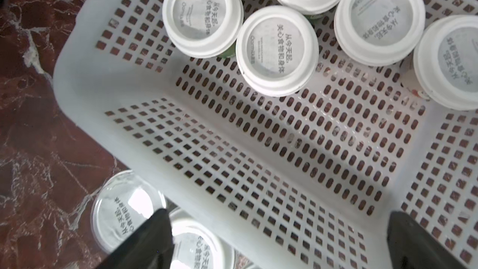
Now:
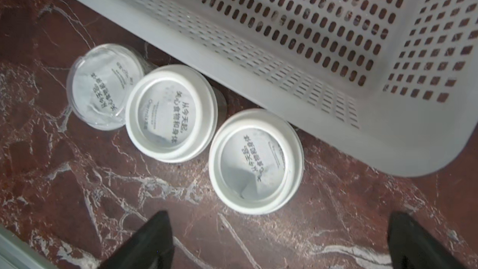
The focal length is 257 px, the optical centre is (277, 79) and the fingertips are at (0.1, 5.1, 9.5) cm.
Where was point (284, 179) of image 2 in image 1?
out of view
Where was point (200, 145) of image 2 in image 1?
out of view
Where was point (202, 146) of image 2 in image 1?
out of view
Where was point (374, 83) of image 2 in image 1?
[382, 213]
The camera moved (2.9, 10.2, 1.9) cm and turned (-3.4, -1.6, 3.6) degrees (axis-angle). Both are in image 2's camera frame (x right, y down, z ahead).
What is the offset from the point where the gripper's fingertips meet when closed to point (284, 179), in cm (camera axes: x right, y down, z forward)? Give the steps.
Match in image 1: out of view, so can't triangulate
Depth by eye ~ 18.2 cm
Right of the camera ~ 0.5 cm
Down from the camera ~ 6.7 cm
Offset = (right, down, depth) - fingertips = (0.5, 6.7, 18.2) - (0.1, 5.1, 9.5) = (0.4, 1.6, 8.7) cm
Would closing now pinch that exact spot? no
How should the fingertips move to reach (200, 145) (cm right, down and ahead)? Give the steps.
Match in image 1: out of view, so can't triangulate
Depth by eye ~ 19.9 cm
Right of the camera ~ -6.0 cm
Down from the camera ~ 4.8 cm
Offset = (right, down, depth) - fingertips = (-6.0, 4.8, 19.9) - (0.1, 5.1, 9.5) = (-6.1, -0.3, 10.4) cm
Would closing now pinch that exact spot? no
